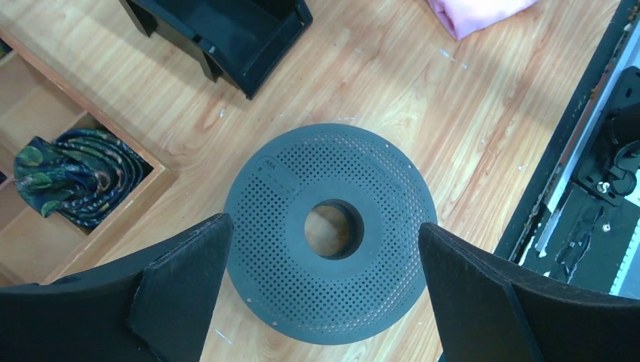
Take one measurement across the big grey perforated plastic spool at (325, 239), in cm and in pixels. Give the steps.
True size ≈ 19.7 cm
Edge pixels: (309, 341), (344, 125)
Size in the image = sqrt((344 - 309)^2 + (341 - 125)^2) = 219 px
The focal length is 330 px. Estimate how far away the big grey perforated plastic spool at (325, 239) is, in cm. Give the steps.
Depth = focal length * true size / size in the image = 330 * 19.7 / 219 = 29.7 cm
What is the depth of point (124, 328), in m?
0.072
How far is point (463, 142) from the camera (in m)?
0.402
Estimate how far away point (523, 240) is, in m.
0.402
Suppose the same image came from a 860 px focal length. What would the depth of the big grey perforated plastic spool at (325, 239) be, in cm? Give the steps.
Depth = focal length * true size / size in the image = 860 * 19.7 / 219 = 77.4 cm
